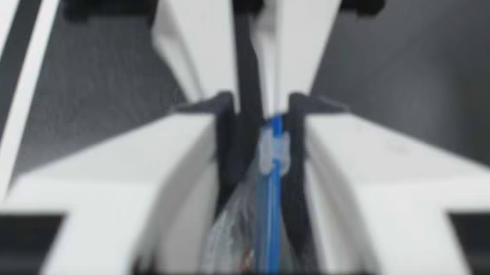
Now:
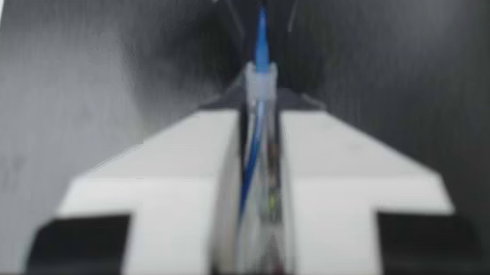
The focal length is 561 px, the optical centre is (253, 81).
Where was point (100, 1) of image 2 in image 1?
[113, 121]
